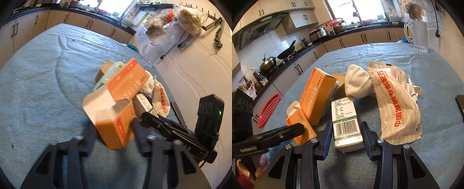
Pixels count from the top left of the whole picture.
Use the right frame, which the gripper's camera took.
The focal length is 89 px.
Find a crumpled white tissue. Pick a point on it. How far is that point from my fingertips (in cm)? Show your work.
Where the fingertips would meet: pixel (346, 124), depth ≈ 12.9 cm
Crumpled white tissue: pixel (356, 83), depth ≈ 12.9 cm
Ahead = object depth - fingertip depth = 12.9 - 12.9 = 0.0 cm
Right of the fingertips ≈ 1.4 cm
Down from the fingertips ≈ -6.2 cm
Straight-line distance = sqrt(ahead^2 + right^2 + down^2) = sqrt(0.0^2 + 1.4^2 + (-6.2)^2) = 6.4 cm
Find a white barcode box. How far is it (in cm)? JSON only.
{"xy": [346, 119], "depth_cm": 11.4}
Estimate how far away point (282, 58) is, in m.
0.958
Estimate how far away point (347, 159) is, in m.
0.105
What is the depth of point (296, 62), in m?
0.922
